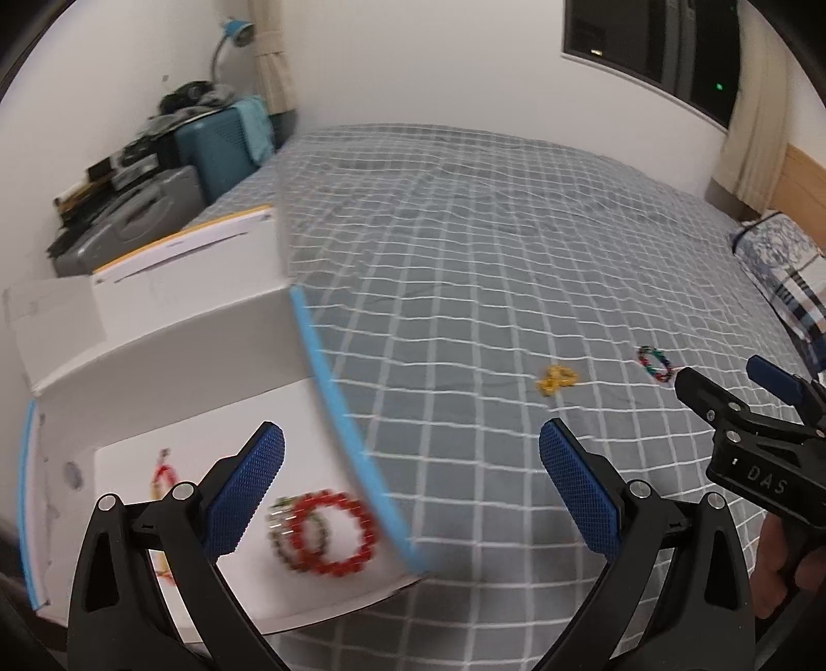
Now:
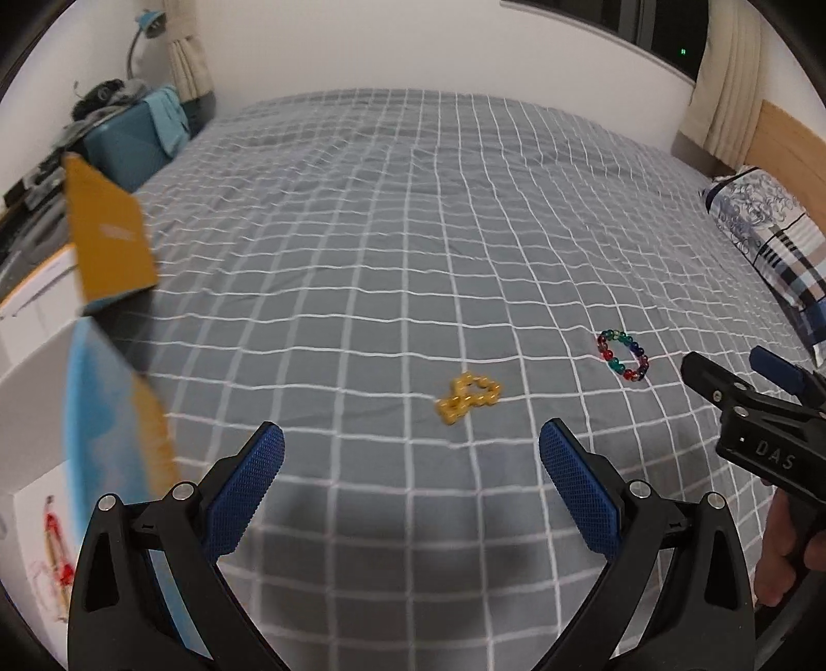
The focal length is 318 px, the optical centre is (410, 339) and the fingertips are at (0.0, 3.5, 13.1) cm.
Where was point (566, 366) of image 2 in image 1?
[618, 366]
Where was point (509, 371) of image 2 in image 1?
[581, 366]
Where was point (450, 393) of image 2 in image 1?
[547, 376]
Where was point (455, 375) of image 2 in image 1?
[548, 365]
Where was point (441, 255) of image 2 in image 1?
[529, 284]
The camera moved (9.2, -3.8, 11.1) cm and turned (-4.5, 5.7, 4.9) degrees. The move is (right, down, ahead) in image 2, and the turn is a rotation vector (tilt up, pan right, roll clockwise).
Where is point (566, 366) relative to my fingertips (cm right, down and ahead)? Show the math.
Same point in image 1: (618, 366)
Lens distortion: large, but it mostly cancels out here
Corrected for the turn = (618, 366) rotated by (4.5, -5.7, -4.9) degrees = (576, 325)
Disparity in y = 325 - 366 = -41 px
Pixels from centre = 325 - 339 = -14 px
Depth = (focal length × move down - pixels from centre × move ahead) / disparity = (318 × (-3.8) - (-14) × 11.1) / (-41) = (-1208.4 - (-155.4)) / (-41) = -1053 / (-41) = 25.7 cm
Right of the camera ≈ 13.7 cm
Down from the camera ≈ 2.4 cm
From the fingertips = (right, down, depth) - fingertips = (13.7, 2.4, 25.7) - (0.0, 3.5, 13.1) = (13.7, -1.1, 12.6) cm
If I closed now, would that point be between the fingertips? no
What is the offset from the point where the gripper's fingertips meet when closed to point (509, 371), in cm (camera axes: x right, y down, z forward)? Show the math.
Same point in image 1: (581, 366)
Lens distortion: large, but it mostly cancels out here
Corrected for the turn = (581, 366) rotated by (4.5, -5.7, -4.9) degrees = (542, 328)
Disparity in y = 328 - 371 = -43 px
Pixels from centre = 328 - 339 = -11 px
Depth = (focal length × move down - pixels from centre × move ahead) / disparity = (318 × (-3.8) - (-11) × 11.1) / (-43) = (-1208.4 - (-122.1)) / (-43) = -1086.3 / (-43) = 25.3 cm
Right of the camera ≈ 8.2 cm
Down from the camera ≈ 2.7 cm
From the fingertips = (right, down, depth) - fingertips = (8.2, 2.7, 25.3) - (0.0, 3.5, 13.1) = (8.2, -0.8, 12.2) cm
If I closed now, would that point be between the fingertips? no
